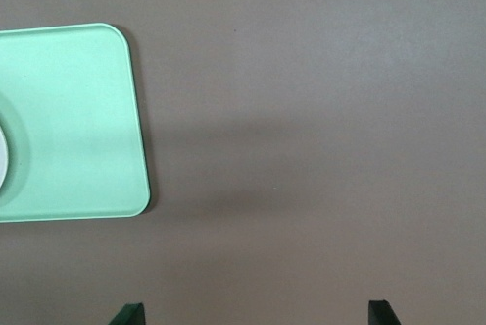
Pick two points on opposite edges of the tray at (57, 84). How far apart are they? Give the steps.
Physical size ≈ 27.1 cm
Opposite edges: (50, 27), (58, 219)
Apparent size = √((58 - 50)² + (219 - 27)²) = 192 px
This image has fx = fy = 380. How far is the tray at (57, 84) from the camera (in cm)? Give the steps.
Distance from the camera = focal length · physical size / apparent size = 380 · 27.1 / 192 = 53.6 cm
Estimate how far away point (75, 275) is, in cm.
58.9
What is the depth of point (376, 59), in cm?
48.3
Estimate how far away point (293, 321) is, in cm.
58.0
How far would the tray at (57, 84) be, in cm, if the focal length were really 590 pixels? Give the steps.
Distance from the camera = focal length · physical size / apparent size = 590 · 27.1 / 192 = 83.3 cm
